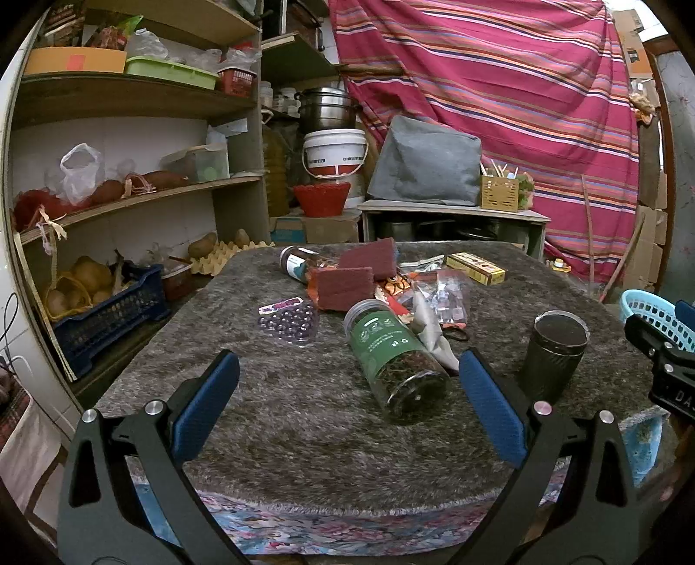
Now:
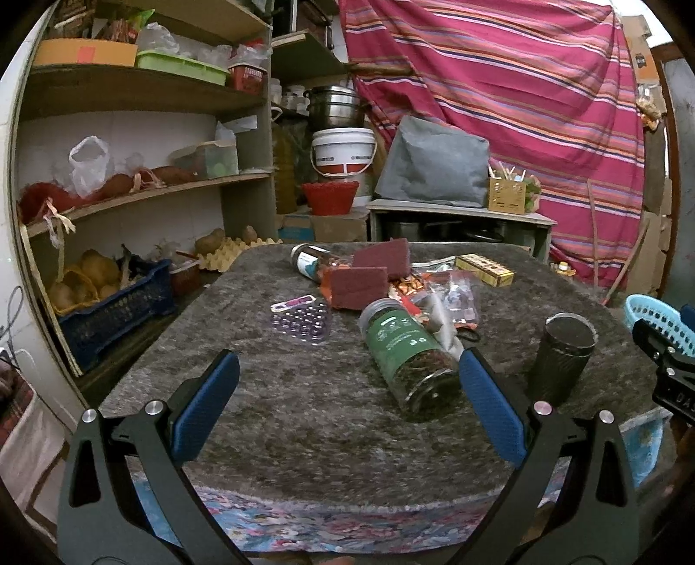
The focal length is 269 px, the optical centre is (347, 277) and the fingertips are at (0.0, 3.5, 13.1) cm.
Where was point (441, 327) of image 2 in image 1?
[425, 327]
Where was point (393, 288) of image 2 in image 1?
[379, 289]
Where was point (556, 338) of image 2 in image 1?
[545, 337]
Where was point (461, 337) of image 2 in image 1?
[449, 337]
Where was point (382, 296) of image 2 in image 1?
[368, 297]
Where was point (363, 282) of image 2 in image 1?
[349, 283]
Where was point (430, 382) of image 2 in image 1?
[411, 384]
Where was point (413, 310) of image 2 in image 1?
[400, 311]
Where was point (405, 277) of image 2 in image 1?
[392, 277]
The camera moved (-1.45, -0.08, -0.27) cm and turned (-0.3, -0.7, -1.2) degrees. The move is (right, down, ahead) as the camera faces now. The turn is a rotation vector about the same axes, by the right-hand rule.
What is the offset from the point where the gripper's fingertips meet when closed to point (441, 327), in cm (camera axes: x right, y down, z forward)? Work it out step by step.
In image 1: (425, 327)
Lens distortion: too large to triangulate
Estimated depth: about 22.9 cm
Right of the camera: about 8.5 cm
Down from the camera: about 4.5 cm
Offset = (right, down, depth) - fingertips = (8.5, 4.5, 22.9) - (0.0, 3.5, 13.1) = (8.5, 1.0, 9.8) cm
Is that point where the fingertips would close? no
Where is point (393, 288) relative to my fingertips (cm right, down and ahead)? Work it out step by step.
In image 1: (379, 289)
Lens distortion: small
With the camera's turn undone = (379, 289) rotated by (0.3, 0.7, 1.2) degrees = (382, 288)
Shift in x = 382 - 393 = -11 px
Pixels from centre = 382 - 347 = 35 px
Depth = (focal length * move right - pixels from centre * move ahead) / shift = (269 * (-1.45) - 35 * (-0.27)) / (-11) = (-390.05 - (-9.45)) / (-11) = -380.6 / (-11) = 34.6 cm
Right of the camera = (x - centre x) * depth / focal length = (393 - 347) * 34.6 / 269 = 5.9 cm
Down from the camera = (y - centre y) * depth / focal length = (288 - 277) * 34.6 / 269 = 1.4 cm
Offset = (right, down, depth) - fingertips = (5.9, 1.4, 34.6) - (0.0, 3.5, 13.1) = (5.9, -2.1, 21.5) cm
Is that point where the fingertips would close? no
